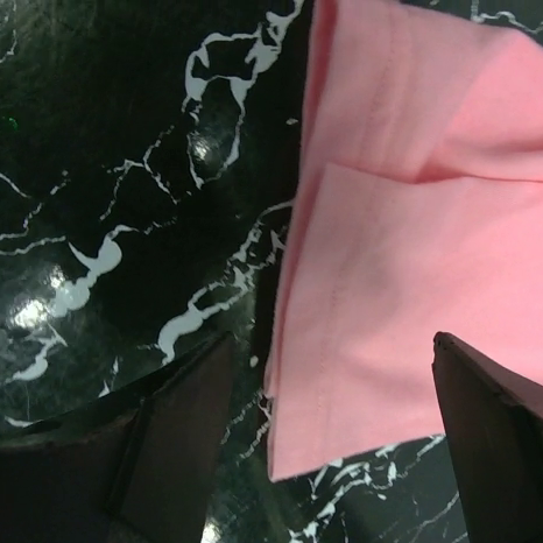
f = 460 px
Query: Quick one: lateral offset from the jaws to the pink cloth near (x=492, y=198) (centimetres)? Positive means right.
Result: 6.0
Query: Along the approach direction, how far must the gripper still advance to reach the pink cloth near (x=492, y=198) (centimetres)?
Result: 5.2
